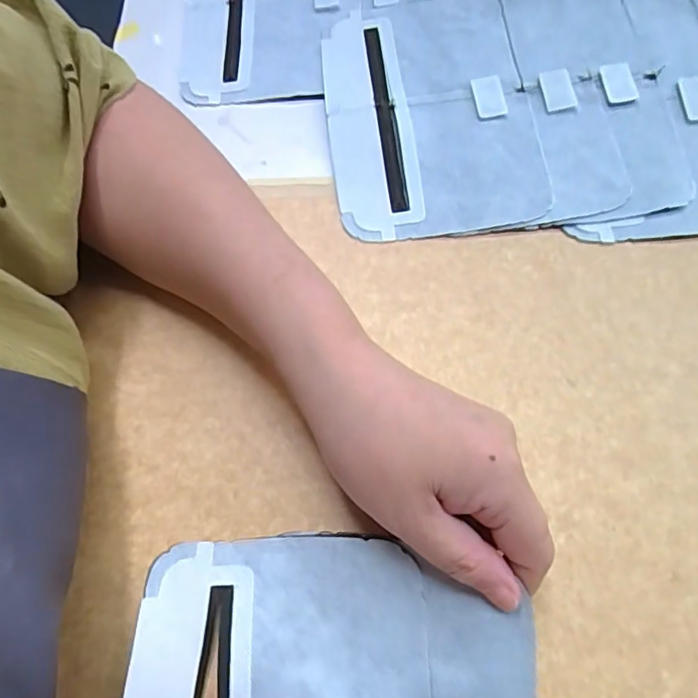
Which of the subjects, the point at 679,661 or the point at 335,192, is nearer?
the point at 679,661

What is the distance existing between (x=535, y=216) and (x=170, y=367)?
0.232 m

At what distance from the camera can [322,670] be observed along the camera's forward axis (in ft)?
0.777

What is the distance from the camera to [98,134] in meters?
0.269

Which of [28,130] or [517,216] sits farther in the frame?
[517,216]

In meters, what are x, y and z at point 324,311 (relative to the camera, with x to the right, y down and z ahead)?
(-0.010, -0.016, 0.231)

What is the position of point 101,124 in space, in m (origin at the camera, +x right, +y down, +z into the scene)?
(-0.121, -0.110, 0.269)

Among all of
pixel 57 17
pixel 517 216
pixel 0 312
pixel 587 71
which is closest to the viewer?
pixel 0 312

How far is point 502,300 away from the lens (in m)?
0.311

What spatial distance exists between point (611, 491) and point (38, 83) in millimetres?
327

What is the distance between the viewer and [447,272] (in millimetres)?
321

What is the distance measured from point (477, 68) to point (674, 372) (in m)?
0.242

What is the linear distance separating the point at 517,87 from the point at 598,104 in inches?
2.13

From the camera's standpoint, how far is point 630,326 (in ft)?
0.993

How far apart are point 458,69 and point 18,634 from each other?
40.4 cm

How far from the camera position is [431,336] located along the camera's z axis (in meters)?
0.306

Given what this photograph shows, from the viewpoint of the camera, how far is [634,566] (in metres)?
0.254

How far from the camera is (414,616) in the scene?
23.8 centimetres

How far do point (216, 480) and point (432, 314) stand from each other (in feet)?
0.488

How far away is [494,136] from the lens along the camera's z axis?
0.359 meters

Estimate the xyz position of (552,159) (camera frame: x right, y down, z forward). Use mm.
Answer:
(129, -120, 349)

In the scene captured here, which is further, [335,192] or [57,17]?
[335,192]

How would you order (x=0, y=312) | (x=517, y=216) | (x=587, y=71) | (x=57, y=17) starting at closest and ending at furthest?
1. (x=0, y=312)
2. (x=57, y=17)
3. (x=517, y=216)
4. (x=587, y=71)
